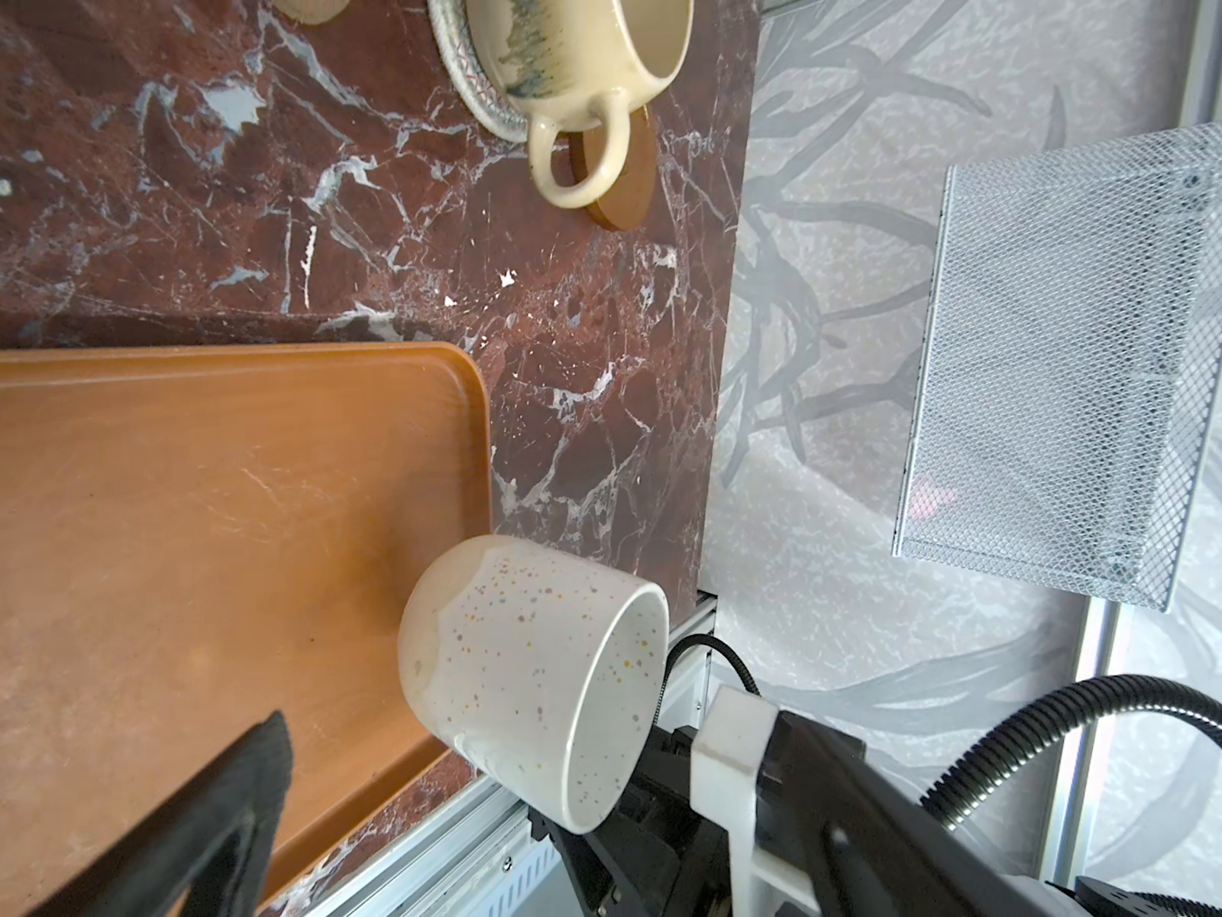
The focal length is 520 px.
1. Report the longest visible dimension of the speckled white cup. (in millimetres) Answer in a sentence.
The span of the speckled white cup along its longest direction is 119 millimetres.
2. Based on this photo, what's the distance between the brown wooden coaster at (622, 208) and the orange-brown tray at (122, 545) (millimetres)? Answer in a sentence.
Between the brown wooden coaster at (622, 208) and the orange-brown tray at (122, 545), the distance is 359 millimetres.
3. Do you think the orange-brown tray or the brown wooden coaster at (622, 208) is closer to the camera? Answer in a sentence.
Between the orange-brown tray and the brown wooden coaster at (622, 208), the lens is nearest to the orange-brown tray.
